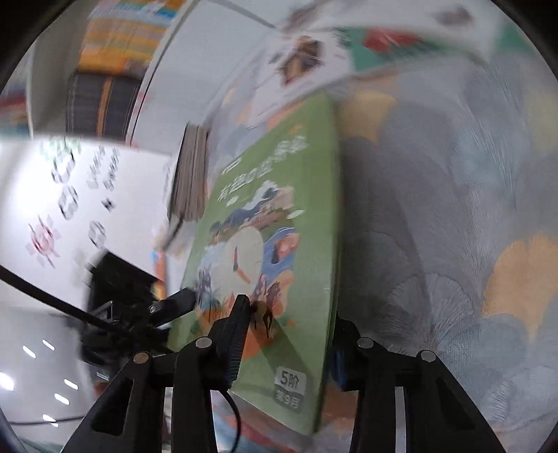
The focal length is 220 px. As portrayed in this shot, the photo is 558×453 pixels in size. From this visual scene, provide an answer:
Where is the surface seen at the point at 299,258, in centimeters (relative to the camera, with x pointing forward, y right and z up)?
(12.0, 1.0, -0.7)

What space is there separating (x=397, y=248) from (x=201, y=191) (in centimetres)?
29.0

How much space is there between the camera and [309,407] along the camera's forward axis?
0.083 meters

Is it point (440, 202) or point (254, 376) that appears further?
point (254, 376)

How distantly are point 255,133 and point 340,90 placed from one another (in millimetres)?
121

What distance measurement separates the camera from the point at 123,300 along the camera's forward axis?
187 mm

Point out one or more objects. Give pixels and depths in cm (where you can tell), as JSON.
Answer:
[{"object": "black cable", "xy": [42, 292]}, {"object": "grey fan-pattern cloth", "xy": [453, 209], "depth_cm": 8.1}]

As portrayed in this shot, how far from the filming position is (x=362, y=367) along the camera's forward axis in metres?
0.072

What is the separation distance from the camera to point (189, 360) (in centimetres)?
7.0

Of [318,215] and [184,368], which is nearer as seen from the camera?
[184,368]

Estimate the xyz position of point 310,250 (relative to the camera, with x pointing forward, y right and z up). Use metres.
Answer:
(0.116, 0.016, -0.003)

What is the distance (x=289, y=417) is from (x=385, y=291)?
88mm

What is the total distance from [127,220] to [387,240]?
1743 millimetres

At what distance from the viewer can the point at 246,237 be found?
0.164m

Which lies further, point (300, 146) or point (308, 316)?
point (300, 146)

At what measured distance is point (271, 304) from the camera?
12.4 cm

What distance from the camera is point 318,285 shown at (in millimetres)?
105

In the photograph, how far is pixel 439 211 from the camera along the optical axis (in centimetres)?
8.7
